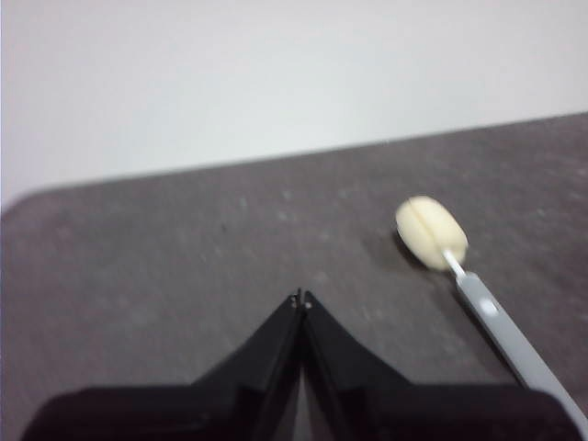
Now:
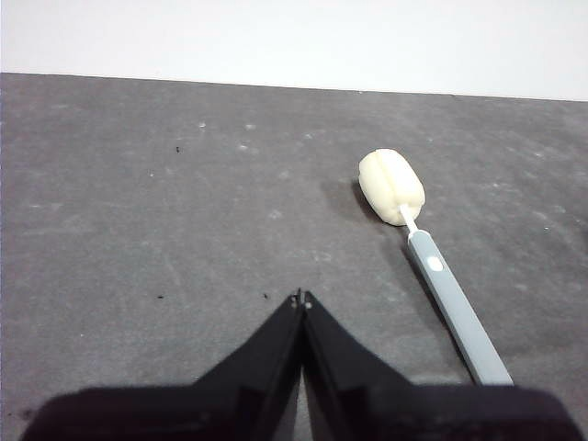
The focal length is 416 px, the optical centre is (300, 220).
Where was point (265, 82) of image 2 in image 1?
[295, 149]
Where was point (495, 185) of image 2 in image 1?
[540, 212]
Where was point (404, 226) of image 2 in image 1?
[451, 271]
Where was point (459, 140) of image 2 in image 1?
[495, 171]
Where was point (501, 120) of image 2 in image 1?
[535, 144]
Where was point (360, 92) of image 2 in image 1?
[387, 142]
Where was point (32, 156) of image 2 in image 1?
[99, 257]
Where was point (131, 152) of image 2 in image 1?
[184, 239]
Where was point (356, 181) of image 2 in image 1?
[395, 232]
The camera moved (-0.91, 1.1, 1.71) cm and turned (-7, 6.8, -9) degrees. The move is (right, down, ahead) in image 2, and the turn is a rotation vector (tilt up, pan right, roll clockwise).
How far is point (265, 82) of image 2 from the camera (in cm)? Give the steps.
Match in image 1: (295, 149)
Lens distortion: small
With the camera's turn undone = (295, 149) rotated by (7, -6.8, 9) degrees = (260, 91)
Parallax in y = 91 - 82 = 9 px, too small to triangulate
Estimated depth ≈ 72.9 cm
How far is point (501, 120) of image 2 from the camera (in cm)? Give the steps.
Match in image 1: (535, 144)
Lens distortion: small
With the camera's turn undone = (535, 144) rotated by (7, -6.8, 9) degrees = (491, 130)
Parallax in x = 491 - 501 = -10 px
Pixels from centre = 491 - 300 = 191 px
Depth = (focal length * move right - pixels from centre * move ahead) / parallax = (416 * (-0.91) - 191 * 1.71) / (-10) = (-378.56 - 326.61) / (-10) = -705.17 / (-10) = 70.5 cm
